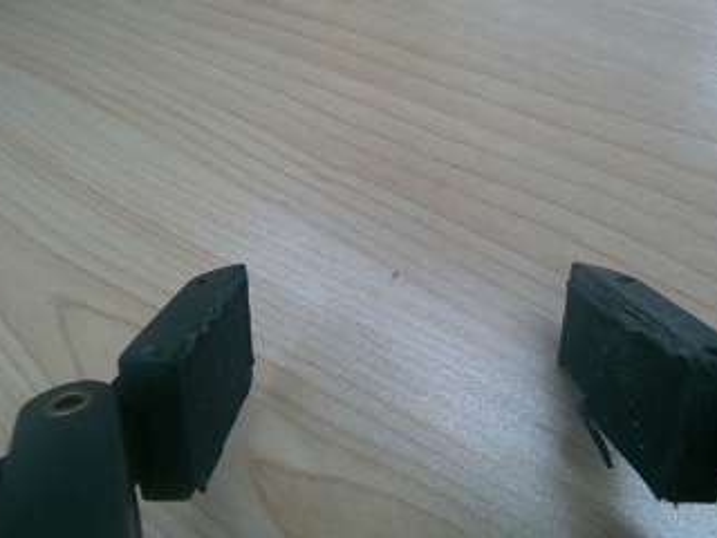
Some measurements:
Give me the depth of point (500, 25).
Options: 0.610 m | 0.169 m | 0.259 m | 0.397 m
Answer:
0.169 m
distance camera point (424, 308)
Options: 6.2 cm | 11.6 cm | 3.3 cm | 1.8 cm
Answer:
11.6 cm
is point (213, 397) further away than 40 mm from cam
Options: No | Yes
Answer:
Yes
